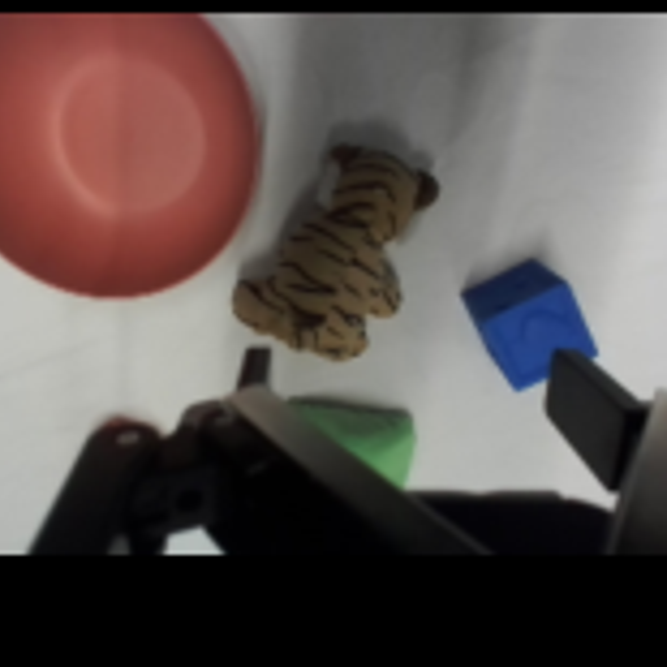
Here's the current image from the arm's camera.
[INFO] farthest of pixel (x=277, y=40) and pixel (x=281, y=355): pixel (x=281, y=355)
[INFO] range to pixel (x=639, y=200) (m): 0.353
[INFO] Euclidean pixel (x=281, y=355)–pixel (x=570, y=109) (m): 0.251
